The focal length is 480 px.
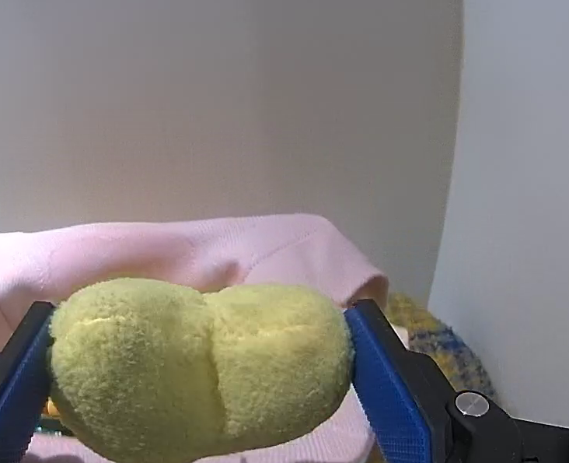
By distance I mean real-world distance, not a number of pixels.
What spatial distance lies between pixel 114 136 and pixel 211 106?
94 millimetres

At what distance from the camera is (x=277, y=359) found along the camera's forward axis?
10.3 cm

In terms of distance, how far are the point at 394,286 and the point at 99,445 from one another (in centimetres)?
50.6

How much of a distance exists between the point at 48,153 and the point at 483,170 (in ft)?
1.35

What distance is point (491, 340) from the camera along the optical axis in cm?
42.0

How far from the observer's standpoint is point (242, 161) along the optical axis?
455 mm

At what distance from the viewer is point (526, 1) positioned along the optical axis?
0.29 meters

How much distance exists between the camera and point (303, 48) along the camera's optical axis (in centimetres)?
39.6

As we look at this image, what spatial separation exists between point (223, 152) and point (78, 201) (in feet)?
0.52

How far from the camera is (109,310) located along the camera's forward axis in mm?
94

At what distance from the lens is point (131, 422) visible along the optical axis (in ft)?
0.31

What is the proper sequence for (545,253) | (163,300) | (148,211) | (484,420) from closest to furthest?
(484,420)
(163,300)
(545,253)
(148,211)

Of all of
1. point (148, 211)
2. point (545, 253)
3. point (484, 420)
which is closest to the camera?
point (484, 420)

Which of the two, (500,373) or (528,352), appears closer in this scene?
(528,352)

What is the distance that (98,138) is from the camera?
0.41m

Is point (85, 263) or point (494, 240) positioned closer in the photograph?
point (85, 263)

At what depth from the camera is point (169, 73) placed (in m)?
0.39

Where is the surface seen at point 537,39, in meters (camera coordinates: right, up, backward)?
(0.185, 0.126, -0.287)

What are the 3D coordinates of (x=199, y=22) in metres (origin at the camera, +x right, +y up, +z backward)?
(-0.067, 0.172, -0.367)

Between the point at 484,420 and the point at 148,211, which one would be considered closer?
the point at 484,420

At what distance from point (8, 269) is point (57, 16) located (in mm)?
215

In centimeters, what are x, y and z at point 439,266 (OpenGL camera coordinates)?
(18.4, -4.4, -54.9)

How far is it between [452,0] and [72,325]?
16.37 inches
